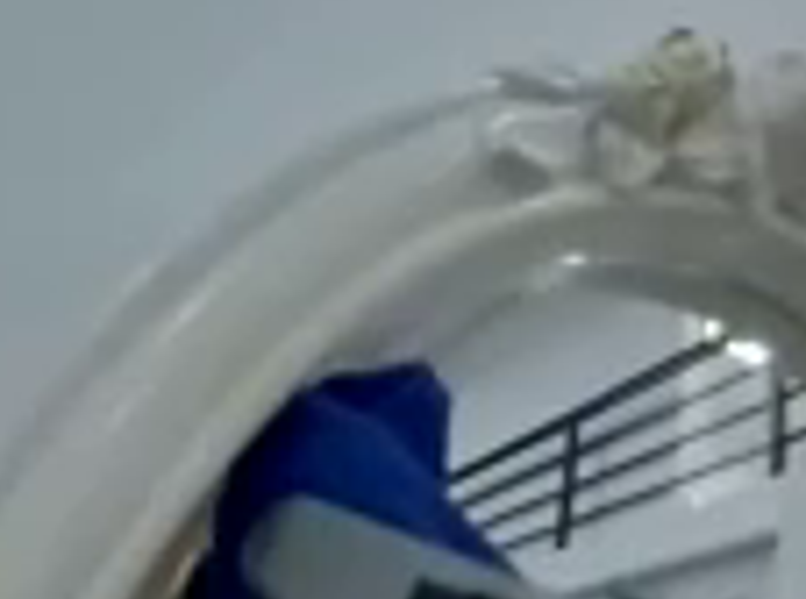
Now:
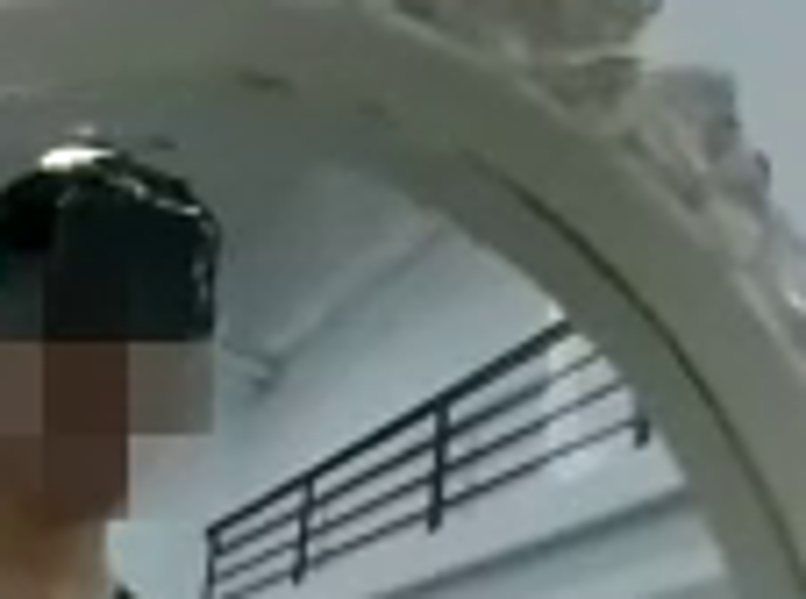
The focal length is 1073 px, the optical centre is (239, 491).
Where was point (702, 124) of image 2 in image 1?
out of view
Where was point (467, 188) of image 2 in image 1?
[793, 345]
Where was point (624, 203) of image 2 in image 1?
out of view
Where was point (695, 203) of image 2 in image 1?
out of view
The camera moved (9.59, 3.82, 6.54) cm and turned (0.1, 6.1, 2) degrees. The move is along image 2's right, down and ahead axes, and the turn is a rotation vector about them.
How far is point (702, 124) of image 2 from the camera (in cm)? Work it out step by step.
Same point in image 1: out of view, so can't triangulate
Depth: about 32.5 cm
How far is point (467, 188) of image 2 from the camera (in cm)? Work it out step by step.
Same point in image 1: (793, 345)
Lens distortion: too large to triangulate
Depth: about 34.8 cm
